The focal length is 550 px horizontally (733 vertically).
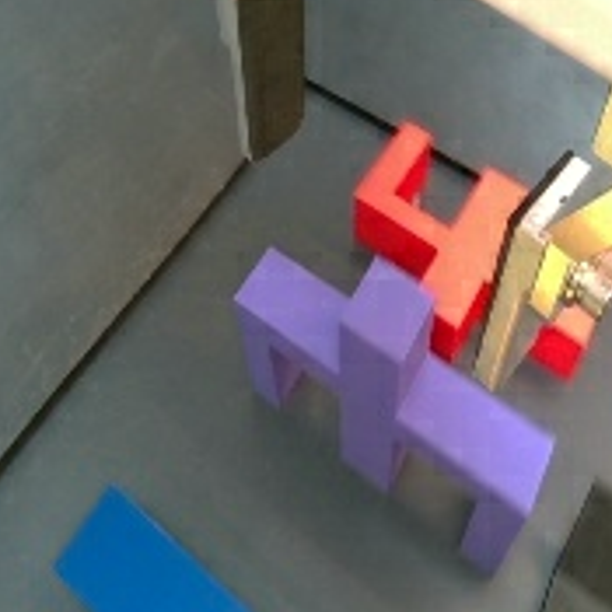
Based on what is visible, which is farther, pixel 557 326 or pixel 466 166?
pixel 466 166

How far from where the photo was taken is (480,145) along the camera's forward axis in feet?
1.274

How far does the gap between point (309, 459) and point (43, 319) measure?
0.164 m

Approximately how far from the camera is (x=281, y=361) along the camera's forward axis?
299 mm

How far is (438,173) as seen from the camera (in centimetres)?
40.1

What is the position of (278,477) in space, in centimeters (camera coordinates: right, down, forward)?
(-1.5, 7.1, 30.0)

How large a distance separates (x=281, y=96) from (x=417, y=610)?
0.638 ft

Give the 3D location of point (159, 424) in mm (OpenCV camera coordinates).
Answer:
(-84, 52, 320)

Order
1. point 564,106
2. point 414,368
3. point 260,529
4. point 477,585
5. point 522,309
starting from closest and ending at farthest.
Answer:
point 522,309 < point 414,368 < point 477,585 < point 260,529 < point 564,106

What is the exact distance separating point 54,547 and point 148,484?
2.05 inches

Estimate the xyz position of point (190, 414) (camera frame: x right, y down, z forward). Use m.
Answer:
(-0.067, 0.047, 0.321)

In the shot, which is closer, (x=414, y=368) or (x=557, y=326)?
(x=414, y=368)

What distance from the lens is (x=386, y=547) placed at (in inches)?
10.94

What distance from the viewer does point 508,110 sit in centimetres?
37.6

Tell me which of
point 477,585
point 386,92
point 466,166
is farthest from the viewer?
point 386,92

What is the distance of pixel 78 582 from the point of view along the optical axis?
24.3cm

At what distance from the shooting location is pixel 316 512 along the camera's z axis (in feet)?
0.949

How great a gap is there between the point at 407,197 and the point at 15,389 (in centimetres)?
25.8

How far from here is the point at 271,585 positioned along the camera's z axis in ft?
0.895

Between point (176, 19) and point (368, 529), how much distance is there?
0.914ft

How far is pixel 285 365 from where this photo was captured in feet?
0.997

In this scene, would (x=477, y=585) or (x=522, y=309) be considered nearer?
(x=522, y=309)

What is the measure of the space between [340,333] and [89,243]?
0.612 ft
